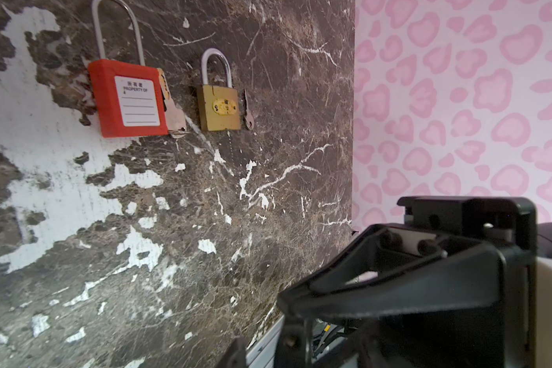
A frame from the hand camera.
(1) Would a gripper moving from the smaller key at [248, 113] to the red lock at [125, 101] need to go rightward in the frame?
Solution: no
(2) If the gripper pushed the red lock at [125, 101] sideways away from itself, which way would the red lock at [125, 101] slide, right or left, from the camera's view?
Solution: left
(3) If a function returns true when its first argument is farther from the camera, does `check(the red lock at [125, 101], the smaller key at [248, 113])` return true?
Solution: no
